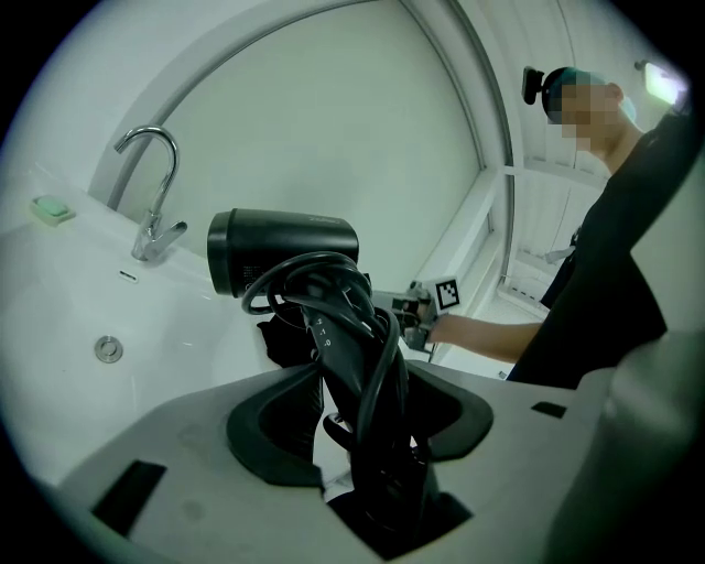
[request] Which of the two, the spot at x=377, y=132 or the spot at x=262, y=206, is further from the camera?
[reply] The spot at x=377, y=132.
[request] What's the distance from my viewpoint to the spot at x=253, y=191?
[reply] 0.457 m.
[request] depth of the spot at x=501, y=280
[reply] 3.057 m.
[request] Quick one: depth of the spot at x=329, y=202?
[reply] 0.626 m.
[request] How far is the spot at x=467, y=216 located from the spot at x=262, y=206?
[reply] 1.397 m.
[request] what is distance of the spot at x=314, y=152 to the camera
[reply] 0.504 m.
